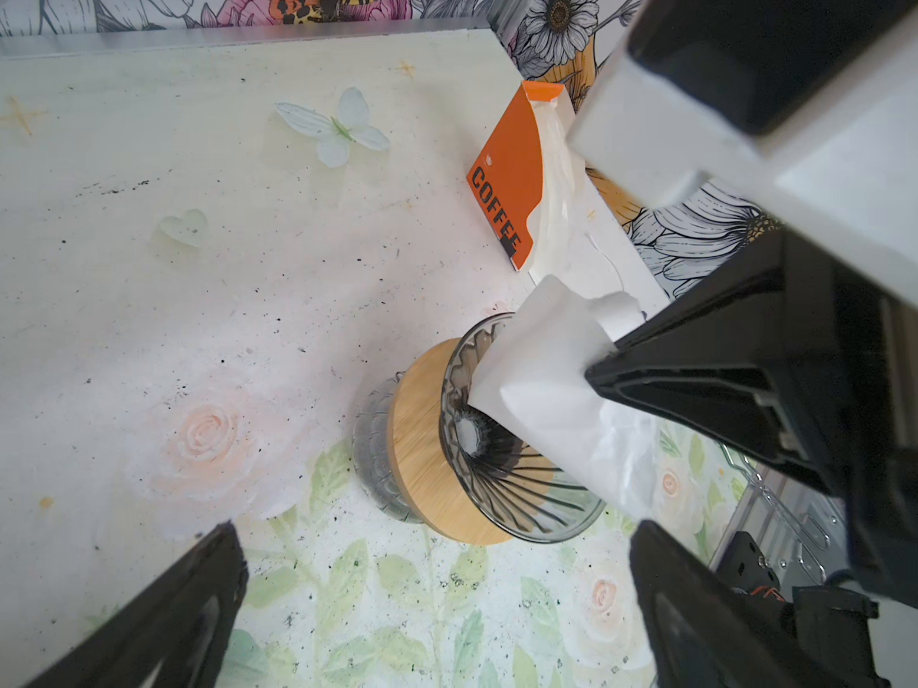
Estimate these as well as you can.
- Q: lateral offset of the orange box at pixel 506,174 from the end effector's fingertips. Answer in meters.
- Close to 0.077 meters right.
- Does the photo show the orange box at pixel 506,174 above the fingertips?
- Yes.
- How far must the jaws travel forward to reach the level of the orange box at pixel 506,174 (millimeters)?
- Estimated 380 millimeters.
